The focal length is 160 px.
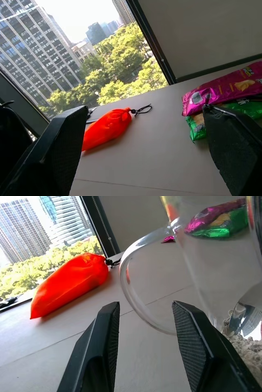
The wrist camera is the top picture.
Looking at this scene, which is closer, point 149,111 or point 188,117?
point 188,117

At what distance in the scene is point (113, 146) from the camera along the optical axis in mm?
480

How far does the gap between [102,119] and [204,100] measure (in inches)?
13.51

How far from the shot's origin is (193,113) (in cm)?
34.0

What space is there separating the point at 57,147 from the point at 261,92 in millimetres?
334

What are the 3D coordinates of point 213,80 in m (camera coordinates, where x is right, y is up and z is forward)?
(0.195, 0.041, 0.369)

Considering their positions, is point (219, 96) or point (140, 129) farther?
point (140, 129)

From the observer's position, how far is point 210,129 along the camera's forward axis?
0.090 metres

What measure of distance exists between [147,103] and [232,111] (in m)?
0.519

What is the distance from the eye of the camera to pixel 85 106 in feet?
0.318

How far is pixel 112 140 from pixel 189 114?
26.2 cm

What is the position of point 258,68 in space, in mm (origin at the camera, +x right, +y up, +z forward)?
(259, 60, 317)

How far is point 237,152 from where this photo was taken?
6.7 centimetres

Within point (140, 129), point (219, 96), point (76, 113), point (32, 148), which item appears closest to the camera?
point (32, 148)

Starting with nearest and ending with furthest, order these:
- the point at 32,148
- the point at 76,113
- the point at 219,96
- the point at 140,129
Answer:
the point at 32,148 < the point at 76,113 < the point at 219,96 < the point at 140,129

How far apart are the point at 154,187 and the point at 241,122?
0.278 m

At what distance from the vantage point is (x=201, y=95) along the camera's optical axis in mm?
349

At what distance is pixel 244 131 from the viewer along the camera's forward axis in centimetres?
6.4

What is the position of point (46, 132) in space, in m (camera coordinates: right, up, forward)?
(-0.034, -0.014, 0.066)

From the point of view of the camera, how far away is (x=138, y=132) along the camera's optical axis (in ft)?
1.555

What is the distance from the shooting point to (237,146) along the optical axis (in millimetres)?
66

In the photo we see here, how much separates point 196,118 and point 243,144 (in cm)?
28.1

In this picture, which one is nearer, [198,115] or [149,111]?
[198,115]
